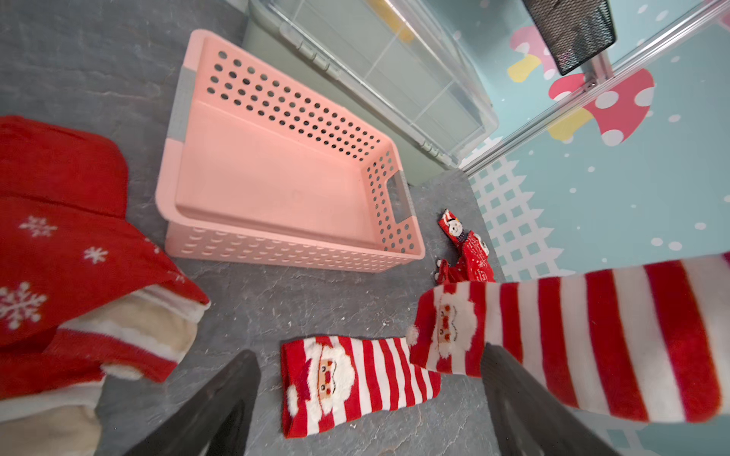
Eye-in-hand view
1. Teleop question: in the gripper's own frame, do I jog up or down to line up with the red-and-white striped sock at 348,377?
Down
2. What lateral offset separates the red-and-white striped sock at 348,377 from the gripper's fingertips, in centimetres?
Left 2.2 centimeters
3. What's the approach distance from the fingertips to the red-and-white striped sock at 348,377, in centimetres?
11.7 centimeters
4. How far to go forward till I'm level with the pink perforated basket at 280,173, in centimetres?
27.3 centimeters
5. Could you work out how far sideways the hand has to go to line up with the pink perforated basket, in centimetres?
Left 11.9 centimeters
